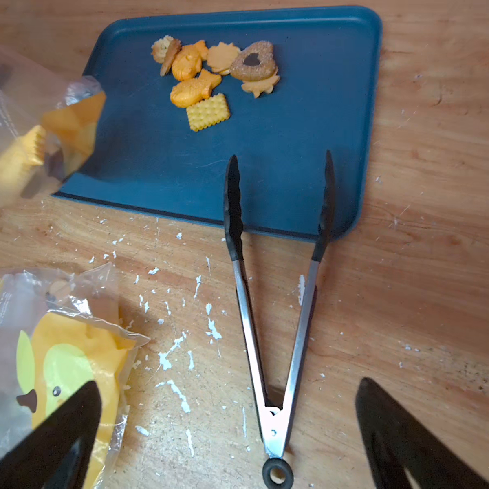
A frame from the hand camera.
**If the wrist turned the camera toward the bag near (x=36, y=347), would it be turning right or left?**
left

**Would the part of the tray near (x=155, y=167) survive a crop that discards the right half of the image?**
yes

